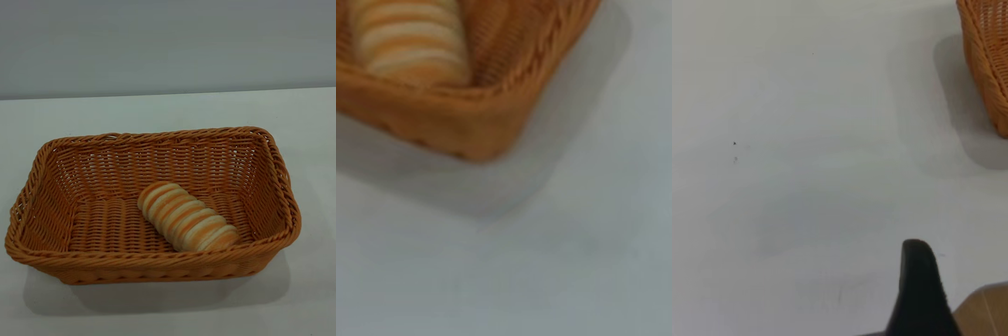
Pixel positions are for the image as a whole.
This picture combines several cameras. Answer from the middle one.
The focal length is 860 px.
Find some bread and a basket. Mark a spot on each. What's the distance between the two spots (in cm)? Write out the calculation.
Bread: at (406, 7), depth ≈ 50.1 cm
Basket: at (456, 122), depth ≈ 43.8 cm
Offset across the image ≈ 8.4 cm
Depth offset = 50.1 − 43.8 = 6.3 cm
Distance = √(offset across the image² + depth offset²) = √(8.4² + 6.3²) = 10.5 cm
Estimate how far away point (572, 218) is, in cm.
49.7
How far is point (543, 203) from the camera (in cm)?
50.1
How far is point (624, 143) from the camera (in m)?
0.53
